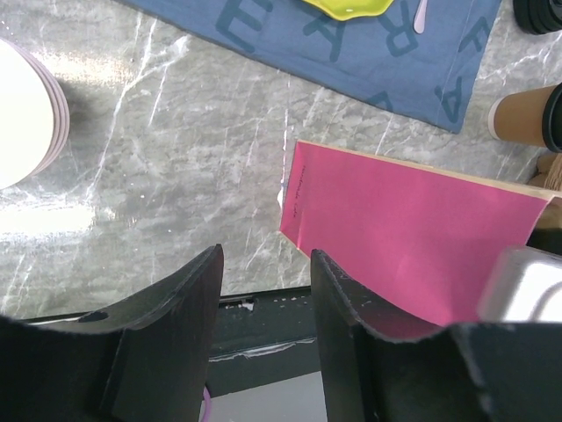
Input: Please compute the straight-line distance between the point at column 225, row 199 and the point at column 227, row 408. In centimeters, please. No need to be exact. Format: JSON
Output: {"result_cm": 27}
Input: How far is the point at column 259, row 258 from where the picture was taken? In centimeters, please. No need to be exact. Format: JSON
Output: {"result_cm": 41}
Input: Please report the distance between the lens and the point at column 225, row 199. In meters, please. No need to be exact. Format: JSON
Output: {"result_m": 0.37}
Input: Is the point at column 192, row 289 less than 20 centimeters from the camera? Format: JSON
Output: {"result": true}
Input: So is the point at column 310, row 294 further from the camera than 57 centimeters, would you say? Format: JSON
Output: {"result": false}
